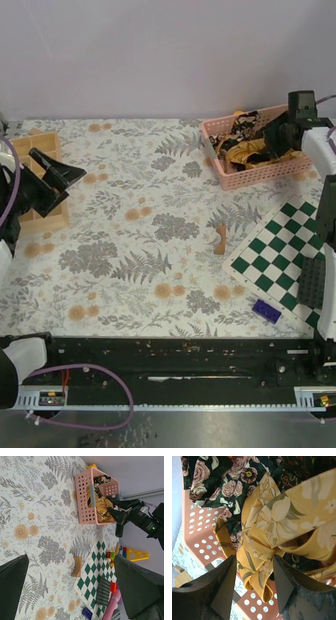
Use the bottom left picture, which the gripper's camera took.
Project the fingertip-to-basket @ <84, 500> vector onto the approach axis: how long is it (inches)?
Close to 15.4 inches.
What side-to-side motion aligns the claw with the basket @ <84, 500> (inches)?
Roughly 1.9 inches right for the basket @ <84, 500>.
